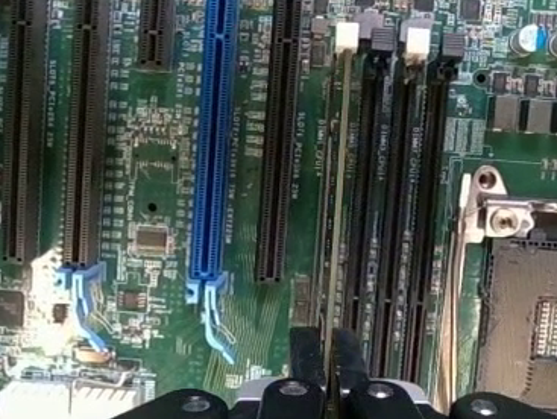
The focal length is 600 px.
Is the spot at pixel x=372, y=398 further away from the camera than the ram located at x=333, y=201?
no
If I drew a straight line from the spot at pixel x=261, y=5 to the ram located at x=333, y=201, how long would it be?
I get 6.6 cm.
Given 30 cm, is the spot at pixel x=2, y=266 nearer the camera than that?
yes
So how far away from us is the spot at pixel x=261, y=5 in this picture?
I'd estimate 18.5 cm.
